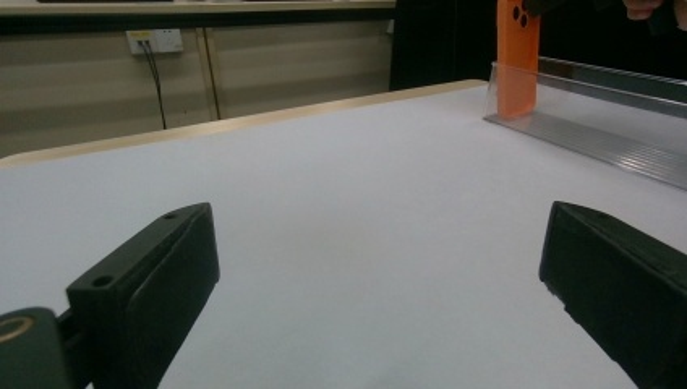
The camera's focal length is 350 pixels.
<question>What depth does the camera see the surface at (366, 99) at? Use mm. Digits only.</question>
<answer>600</answer>
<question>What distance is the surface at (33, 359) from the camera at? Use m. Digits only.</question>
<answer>0.048</answer>
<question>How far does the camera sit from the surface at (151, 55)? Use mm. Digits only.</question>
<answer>1224</answer>
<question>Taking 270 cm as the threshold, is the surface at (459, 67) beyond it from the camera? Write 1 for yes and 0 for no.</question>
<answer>0</answer>
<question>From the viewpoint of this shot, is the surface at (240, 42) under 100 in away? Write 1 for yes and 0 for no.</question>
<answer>1</answer>
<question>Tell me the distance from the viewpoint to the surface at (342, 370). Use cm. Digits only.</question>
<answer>16.3</answer>
